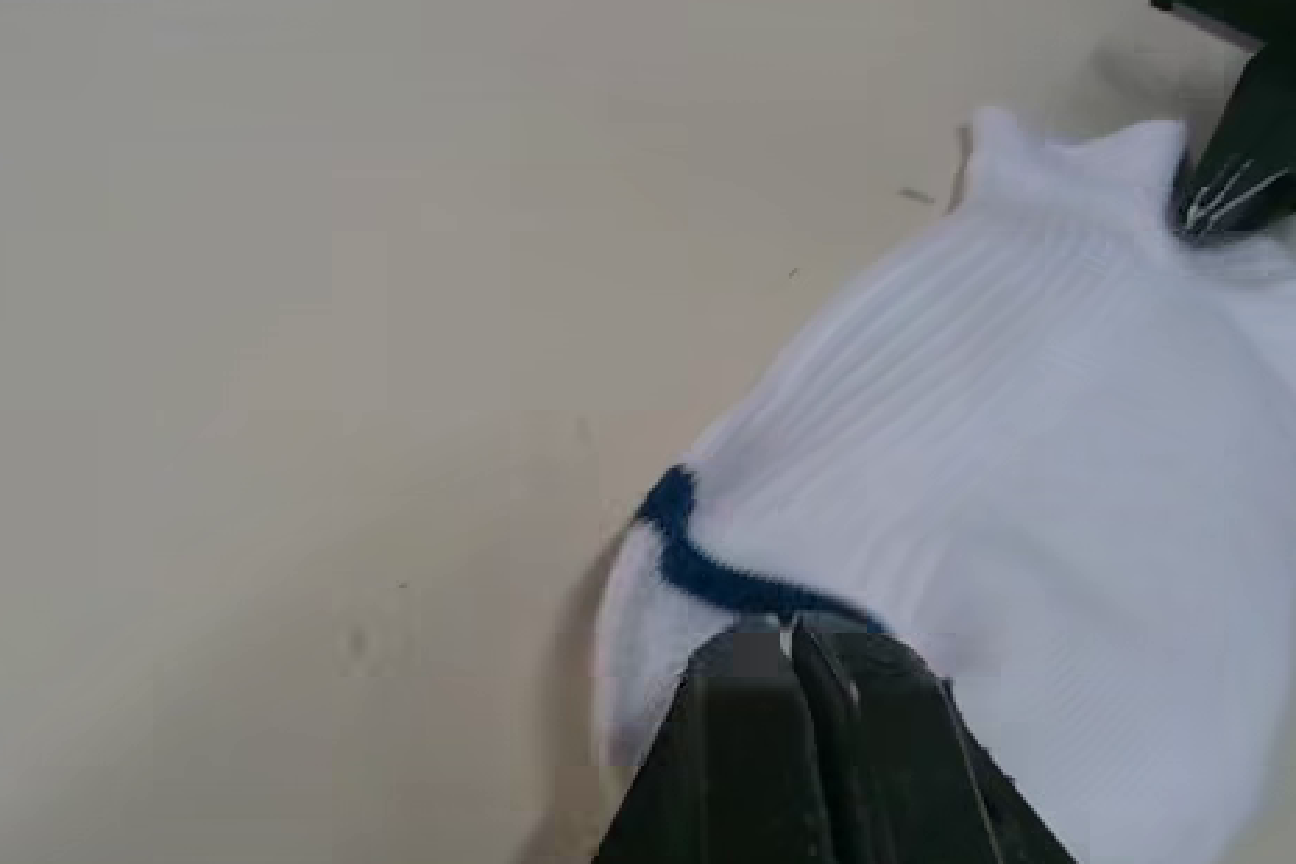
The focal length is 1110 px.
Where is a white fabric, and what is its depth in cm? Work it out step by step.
Location: (1052, 444)
Edge pixels: (863, 277), (1293, 645)
Apparent size = √((1293 - 863)² + (645 - 277)²) = 566 px
Actual size ≈ 8.4 cm
Distance from the camera = focal length · actual size / apparent size = 1110 · 8.4 / 566 = 16.5 cm
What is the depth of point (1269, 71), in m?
0.235
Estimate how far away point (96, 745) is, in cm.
9.9
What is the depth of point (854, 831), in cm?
6.6
